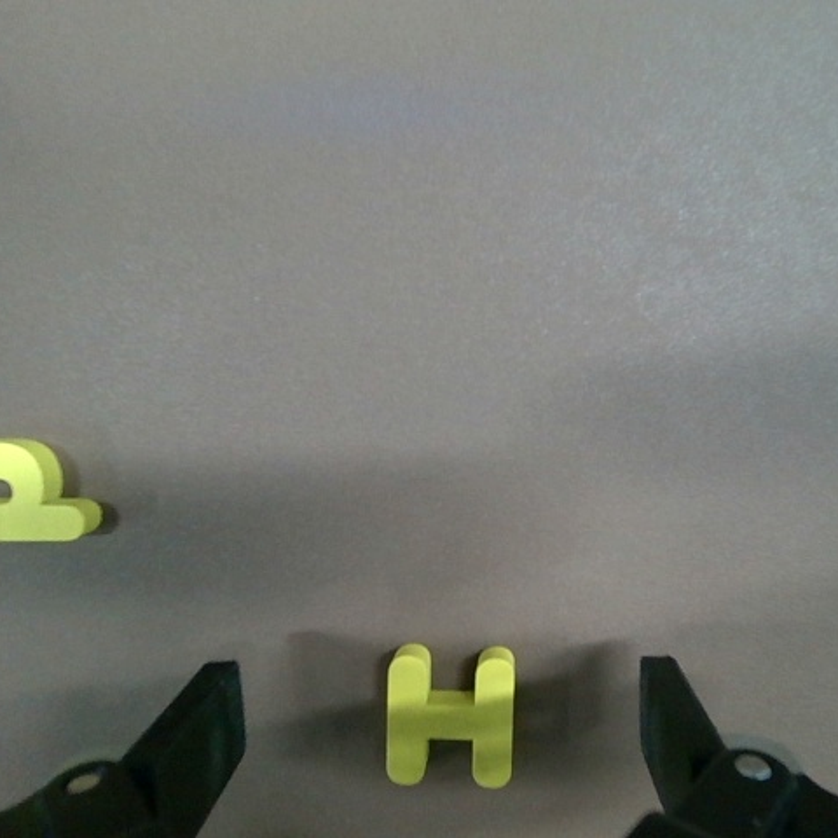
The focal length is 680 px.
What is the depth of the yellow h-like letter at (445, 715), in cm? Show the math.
Physical span ≈ 2.9 cm
Endpoints: (389, 715), (513, 717)
Span in the image = √((513 − 389)² + (717 − 715)²) = 124 px
Distance from the camera = focal length × physical span ÷ span in the image = 680 × 2.9 ÷ 124 = 15.9 cm
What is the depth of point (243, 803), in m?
0.17
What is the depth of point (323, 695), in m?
0.17
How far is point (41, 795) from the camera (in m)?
0.10
